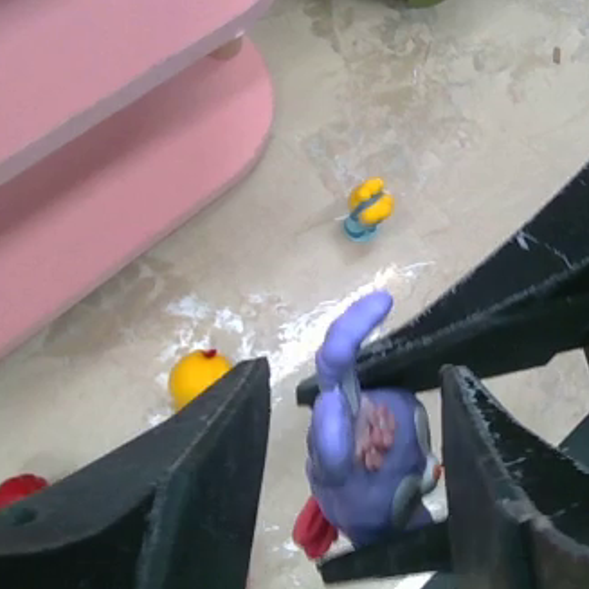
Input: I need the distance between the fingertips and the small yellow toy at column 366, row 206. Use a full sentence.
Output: The straight-line distance between the gripper tips and the small yellow toy at column 366, row 206 is 341 millimetres.
